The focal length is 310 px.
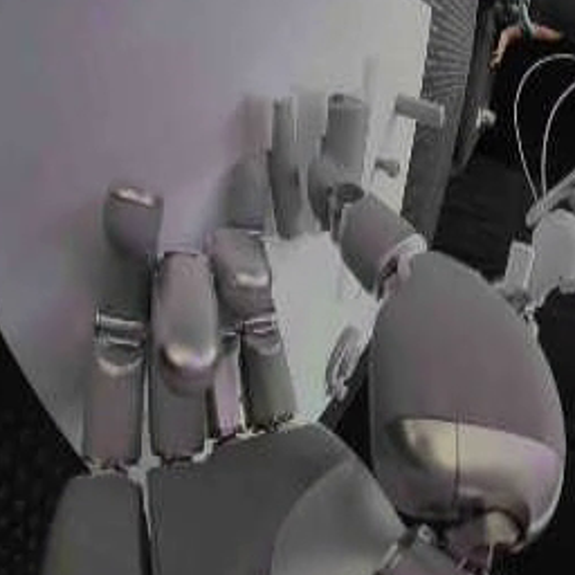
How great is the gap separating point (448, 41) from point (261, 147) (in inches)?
15.67

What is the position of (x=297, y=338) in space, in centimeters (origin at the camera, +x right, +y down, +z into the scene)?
(0.8, 3.2, 23.7)

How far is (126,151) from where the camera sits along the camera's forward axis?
3.43 inches

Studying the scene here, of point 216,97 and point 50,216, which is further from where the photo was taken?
point 216,97

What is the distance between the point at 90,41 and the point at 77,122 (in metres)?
0.02

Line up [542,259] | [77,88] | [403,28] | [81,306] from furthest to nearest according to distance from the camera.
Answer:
[542,259], [403,28], [81,306], [77,88]

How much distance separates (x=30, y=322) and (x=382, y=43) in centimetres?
24.8

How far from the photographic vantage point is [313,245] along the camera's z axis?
0.21 m

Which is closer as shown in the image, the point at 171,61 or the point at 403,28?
the point at 171,61

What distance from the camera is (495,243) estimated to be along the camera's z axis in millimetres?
1482

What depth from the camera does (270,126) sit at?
0.440 feet

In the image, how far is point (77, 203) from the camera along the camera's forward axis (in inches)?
3.15

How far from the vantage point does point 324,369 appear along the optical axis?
32.3 cm

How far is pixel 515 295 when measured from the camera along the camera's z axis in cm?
30.9

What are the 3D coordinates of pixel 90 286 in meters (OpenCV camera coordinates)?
(-0.069, 0.001, 0.093)

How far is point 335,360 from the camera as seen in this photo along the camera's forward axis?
32.3 centimetres

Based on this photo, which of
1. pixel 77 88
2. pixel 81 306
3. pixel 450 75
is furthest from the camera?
pixel 450 75

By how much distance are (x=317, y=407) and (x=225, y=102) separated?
30.5 cm

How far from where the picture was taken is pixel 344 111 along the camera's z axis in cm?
13.4

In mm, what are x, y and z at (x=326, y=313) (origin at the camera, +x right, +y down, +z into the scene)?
(35, 19, 270)

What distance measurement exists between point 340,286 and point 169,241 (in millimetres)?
184

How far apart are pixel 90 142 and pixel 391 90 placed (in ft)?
0.74

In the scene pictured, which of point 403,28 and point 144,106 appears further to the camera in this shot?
point 403,28
